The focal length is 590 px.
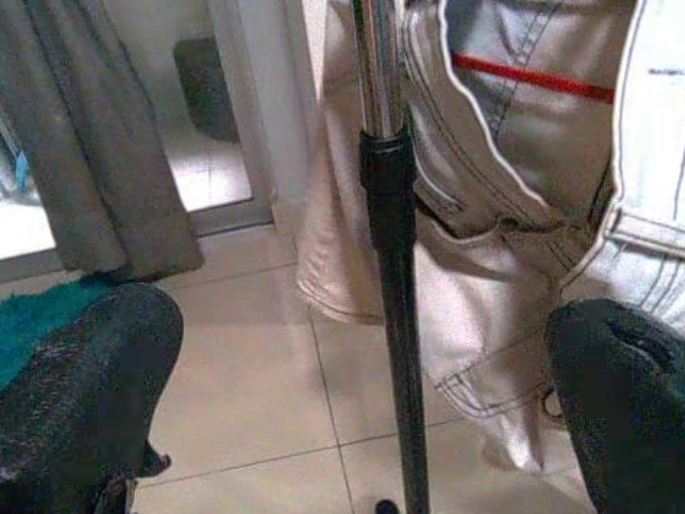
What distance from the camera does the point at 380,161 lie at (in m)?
0.334

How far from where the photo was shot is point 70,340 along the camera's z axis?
0.073 m

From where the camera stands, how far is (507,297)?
0.360m

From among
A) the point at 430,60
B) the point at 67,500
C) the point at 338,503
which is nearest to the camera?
the point at 67,500

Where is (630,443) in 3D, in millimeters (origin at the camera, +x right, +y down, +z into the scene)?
(37, 24, 76)

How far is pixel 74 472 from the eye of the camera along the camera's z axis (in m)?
0.063

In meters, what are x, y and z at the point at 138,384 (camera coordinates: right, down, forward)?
(-0.028, 0.017, 0.079)

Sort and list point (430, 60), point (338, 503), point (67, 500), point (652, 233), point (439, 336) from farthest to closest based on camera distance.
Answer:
point (338, 503) → point (439, 336) → point (430, 60) → point (652, 233) → point (67, 500)

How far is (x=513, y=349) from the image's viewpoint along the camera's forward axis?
36.7 centimetres

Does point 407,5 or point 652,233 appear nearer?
point 652,233

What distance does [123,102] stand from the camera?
1.095 metres

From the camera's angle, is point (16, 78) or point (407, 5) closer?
point (407, 5)

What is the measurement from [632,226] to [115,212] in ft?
3.725

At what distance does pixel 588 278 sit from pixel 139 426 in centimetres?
19.9

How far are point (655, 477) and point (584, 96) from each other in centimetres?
26.3

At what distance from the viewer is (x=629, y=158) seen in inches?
9.06

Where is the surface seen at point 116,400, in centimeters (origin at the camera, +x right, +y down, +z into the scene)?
(-2.8, 1.8, 7.2)

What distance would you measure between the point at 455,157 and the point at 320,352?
87.8 centimetres

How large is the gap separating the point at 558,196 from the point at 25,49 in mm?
986

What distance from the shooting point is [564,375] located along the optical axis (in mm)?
97

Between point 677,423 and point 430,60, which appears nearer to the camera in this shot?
point 677,423

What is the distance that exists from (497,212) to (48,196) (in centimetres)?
104.2

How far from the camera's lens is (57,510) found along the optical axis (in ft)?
0.199
